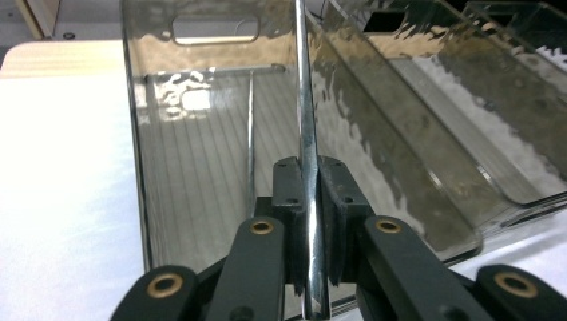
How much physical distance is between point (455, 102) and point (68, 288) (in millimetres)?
402

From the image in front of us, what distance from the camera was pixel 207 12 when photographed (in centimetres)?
26.4

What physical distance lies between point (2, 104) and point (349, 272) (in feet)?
0.992

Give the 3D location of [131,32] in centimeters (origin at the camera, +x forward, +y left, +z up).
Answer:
(24.6, 13.0, 11.0)

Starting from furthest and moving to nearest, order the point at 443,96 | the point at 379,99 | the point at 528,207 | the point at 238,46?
the point at 443,96 > the point at 238,46 > the point at 379,99 > the point at 528,207

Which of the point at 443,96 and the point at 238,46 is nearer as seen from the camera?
the point at 238,46

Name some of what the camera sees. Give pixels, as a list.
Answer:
- thin metal chopstick [306,100]

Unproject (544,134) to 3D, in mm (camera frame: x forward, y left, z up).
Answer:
(266, -241, 24)

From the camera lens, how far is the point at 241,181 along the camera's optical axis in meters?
0.229

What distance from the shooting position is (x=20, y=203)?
190 mm

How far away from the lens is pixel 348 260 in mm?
78

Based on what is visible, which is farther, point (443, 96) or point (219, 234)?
point (443, 96)

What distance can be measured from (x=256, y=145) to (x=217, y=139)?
34 millimetres

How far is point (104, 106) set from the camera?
253mm

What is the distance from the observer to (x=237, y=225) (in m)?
0.206

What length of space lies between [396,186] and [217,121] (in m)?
0.162

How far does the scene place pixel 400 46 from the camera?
0.383 m

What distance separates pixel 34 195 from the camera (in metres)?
0.195
